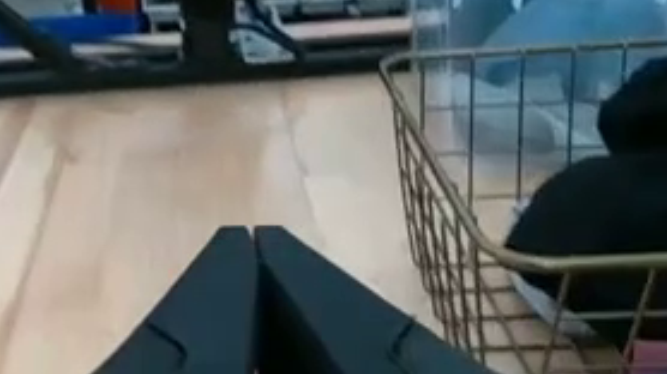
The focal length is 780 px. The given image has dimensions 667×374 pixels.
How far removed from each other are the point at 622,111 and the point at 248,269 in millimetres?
373

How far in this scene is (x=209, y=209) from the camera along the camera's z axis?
1.804ft

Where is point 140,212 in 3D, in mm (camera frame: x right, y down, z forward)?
(-138, 18, 544)

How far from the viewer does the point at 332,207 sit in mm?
557

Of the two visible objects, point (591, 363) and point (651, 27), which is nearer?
point (591, 363)

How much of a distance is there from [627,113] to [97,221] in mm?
332

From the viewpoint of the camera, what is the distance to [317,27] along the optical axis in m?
0.932

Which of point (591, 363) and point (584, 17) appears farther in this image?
point (584, 17)

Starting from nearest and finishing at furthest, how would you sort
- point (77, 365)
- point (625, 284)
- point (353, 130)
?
point (625, 284), point (77, 365), point (353, 130)

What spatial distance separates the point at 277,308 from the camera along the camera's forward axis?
0.086 m

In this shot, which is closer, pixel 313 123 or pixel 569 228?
pixel 569 228

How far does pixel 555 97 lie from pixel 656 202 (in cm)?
24.9

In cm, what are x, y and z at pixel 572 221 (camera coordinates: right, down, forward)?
(10.3, 1.4, 37.8)

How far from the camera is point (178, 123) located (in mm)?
686

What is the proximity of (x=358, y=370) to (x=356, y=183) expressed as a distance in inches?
20.43

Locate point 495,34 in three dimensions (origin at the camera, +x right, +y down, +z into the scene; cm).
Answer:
(10.5, -10.3, 54.6)

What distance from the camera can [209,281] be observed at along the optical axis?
0.086 metres

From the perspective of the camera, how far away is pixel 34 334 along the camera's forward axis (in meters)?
0.418

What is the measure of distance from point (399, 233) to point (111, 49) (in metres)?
0.478

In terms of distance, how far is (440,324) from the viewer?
17.59 inches

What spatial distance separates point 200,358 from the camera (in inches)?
2.66

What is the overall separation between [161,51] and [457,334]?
19.32 inches

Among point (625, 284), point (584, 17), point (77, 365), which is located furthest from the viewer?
point (584, 17)
